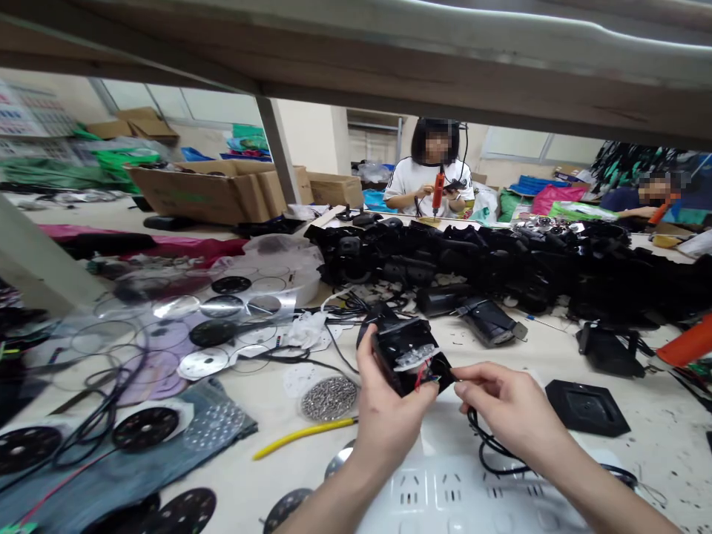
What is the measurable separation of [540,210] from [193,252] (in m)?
2.739

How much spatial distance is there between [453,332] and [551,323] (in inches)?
9.07

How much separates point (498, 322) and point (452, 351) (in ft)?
0.352

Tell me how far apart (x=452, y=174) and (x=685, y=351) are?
1.178 m

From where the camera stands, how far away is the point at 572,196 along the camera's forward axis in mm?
1784

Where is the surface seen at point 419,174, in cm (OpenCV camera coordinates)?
(31.9, -62.3, 114.0)

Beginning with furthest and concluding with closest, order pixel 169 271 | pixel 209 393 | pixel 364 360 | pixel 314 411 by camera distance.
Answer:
1. pixel 169 271
2. pixel 209 393
3. pixel 314 411
4. pixel 364 360

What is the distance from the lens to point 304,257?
54.5cm

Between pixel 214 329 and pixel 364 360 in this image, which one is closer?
pixel 364 360

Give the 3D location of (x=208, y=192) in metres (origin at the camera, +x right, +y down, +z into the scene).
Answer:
(-0.423, -0.305, 0.897)

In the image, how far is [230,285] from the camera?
18.14 inches

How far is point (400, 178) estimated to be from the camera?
3.815 ft

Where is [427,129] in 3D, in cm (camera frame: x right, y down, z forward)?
(30.1, -78.4, 95.3)

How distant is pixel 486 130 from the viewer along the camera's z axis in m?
2.233

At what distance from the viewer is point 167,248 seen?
82.9 cm

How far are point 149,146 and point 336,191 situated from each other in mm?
2655

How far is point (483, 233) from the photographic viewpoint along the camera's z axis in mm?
729

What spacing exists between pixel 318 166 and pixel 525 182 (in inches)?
85.29

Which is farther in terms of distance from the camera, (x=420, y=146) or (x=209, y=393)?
(x=420, y=146)

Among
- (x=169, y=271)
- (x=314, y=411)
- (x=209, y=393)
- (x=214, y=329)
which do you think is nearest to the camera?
(x=314, y=411)

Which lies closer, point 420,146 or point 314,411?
point 314,411

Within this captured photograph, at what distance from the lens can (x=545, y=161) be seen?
2.238m

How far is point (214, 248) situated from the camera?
2.439 ft
